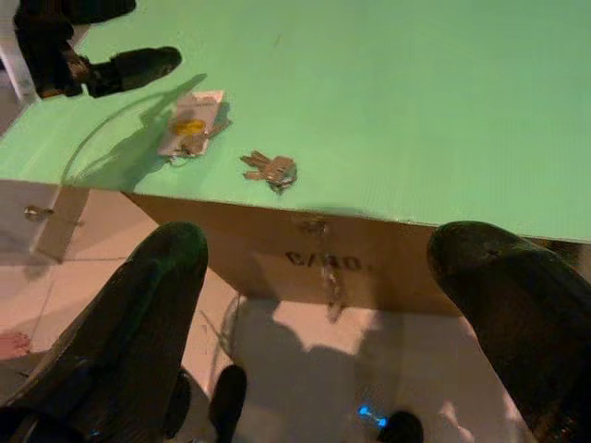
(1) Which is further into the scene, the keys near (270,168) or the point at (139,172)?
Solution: The point at (139,172).
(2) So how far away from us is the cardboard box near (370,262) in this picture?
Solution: Looks like 46.1 centimetres.
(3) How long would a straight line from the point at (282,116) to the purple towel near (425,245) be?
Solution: The camera can't see the purple towel from here.
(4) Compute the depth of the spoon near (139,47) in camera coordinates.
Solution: I can't answer that: there isn't a spoon in the photo.
